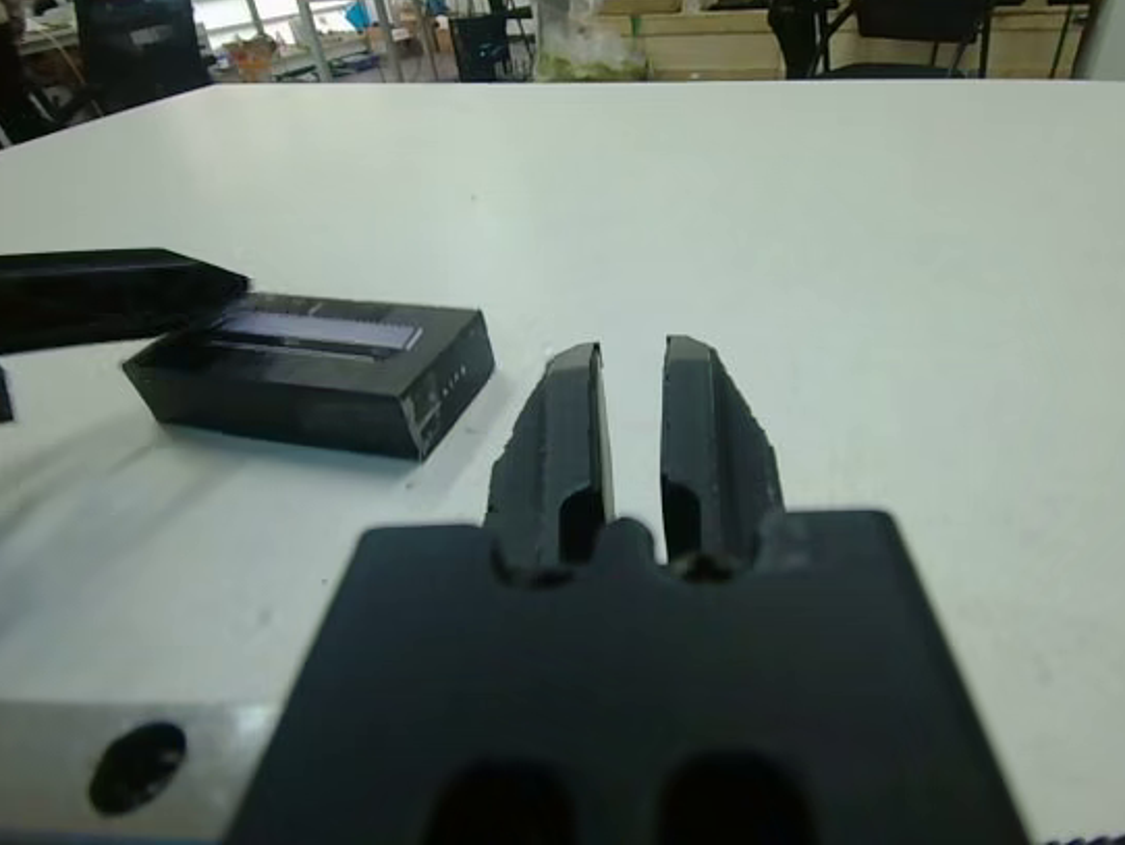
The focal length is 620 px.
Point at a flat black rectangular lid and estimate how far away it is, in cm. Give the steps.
Location: (312, 370)
Endpoints: (130, 360), (481, 387)
Size in the image = √((481 - 130)² + (387 - 360)²) = 352 px
True size ≈ 12.0 cm
Depth = focal length · true size / size in the image = 620 · 12.0 / 352 = 21.1 cm
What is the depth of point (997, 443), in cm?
18.9
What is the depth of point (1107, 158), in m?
0.389
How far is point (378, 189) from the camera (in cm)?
43.2
